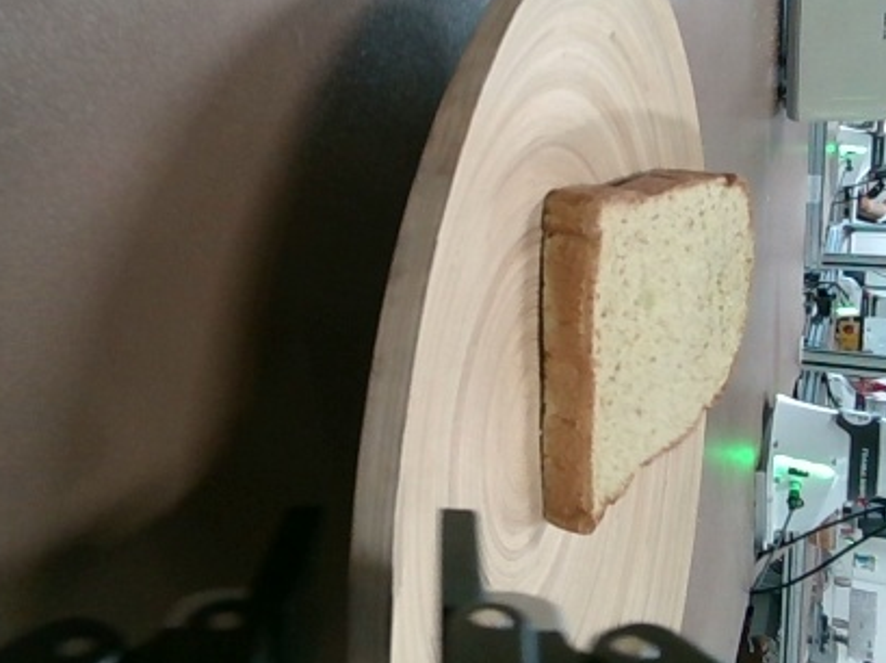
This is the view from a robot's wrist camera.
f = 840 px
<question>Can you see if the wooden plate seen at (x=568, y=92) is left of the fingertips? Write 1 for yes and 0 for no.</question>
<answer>0</answer>
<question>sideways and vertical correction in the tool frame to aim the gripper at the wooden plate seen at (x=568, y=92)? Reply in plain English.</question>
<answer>You'd move 51 millimetres right and 109 millimetres up.</answer>
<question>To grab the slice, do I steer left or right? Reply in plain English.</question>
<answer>Right, judging by the image.</answer>
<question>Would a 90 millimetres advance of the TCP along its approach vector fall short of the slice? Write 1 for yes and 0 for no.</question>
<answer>1</answer>
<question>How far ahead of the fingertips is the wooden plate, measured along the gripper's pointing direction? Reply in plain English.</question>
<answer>That'd be 100 millimetres.</answer>
